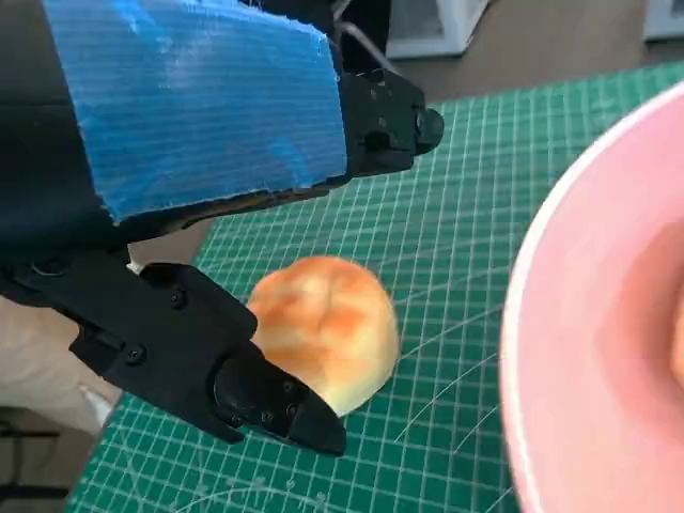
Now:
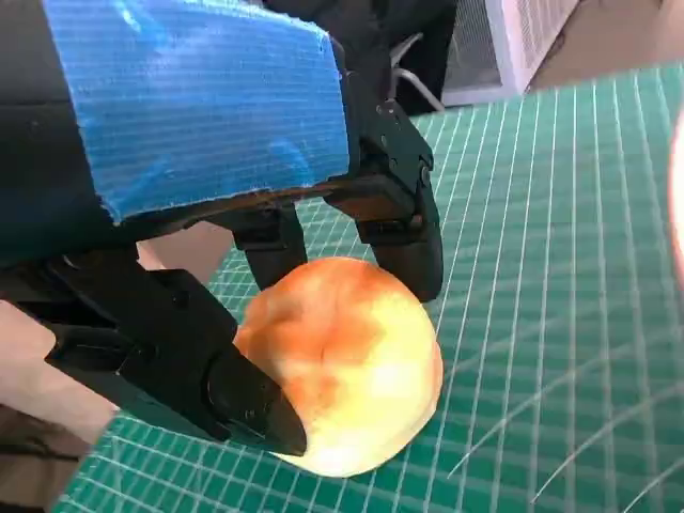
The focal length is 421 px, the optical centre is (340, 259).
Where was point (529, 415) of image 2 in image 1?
[453, 394]
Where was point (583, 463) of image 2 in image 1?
[487, 428]
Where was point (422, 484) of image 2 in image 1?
[376, 448]
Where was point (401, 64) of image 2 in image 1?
[343, 18]
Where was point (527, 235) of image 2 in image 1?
[456, 243]
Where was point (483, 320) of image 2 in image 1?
[420, 319]
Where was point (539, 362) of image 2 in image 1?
[461, 354]
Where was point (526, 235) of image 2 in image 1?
[455, 243]
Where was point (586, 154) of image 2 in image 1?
[505, 169]
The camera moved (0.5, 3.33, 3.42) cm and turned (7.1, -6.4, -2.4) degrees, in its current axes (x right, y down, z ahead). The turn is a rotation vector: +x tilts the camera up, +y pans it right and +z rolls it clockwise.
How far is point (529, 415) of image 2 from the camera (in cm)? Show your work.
Match in image 1: (453, 394)
Lens distortion: small
With the camera's turn undone = (453, 394) rotated by (-7.1, 6.4, 2.4) degrees = (505, 467)
Shift in y = 467 - 415 = 52 px
Pixels from centre = 467 - 259 = 208 px
Depth = (focal length * move down - pixels from centre * move ahead) / shift = (421 * 3.33 - 208 * 3.42) / 52 = (1401.93 - 711.36) / 52 = 690.57 / 52 = 13.3 cm
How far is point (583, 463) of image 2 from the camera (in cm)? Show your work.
Match in image 1: (487, 428)
Lens distortion: small
With the camera's turn undone = (487, 428) rotated by (-7.1, 6.4, 2.4) degrees = (544, 510)
Shift in y = 510 - 463 = 47 px
Pixels from centre = 510 - 259 = 251 px
Depth = (focal length * move down - pixels from centre * move ahead) / shift = (421 * 3.33 - 251 * 3.42) / 47 = (1401.93 - 858.42) / 47 = 543.51 / 47 = 11.6 cm
